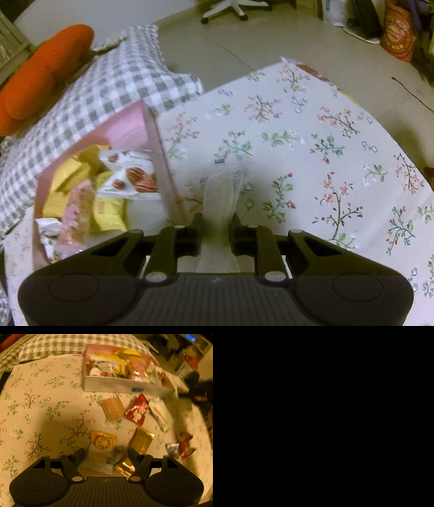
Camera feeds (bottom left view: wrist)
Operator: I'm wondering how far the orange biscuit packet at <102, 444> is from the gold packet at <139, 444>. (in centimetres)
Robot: about 7.0 centimetres
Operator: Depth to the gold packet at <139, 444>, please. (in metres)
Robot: about 0.178 metres
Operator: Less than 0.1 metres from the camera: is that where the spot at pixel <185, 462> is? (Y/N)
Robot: N
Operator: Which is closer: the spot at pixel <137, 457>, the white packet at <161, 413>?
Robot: the spot at pixel <137, 457>
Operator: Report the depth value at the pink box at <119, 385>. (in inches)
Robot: about 8.0 inches
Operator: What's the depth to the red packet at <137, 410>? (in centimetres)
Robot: about 18.9 centimetres
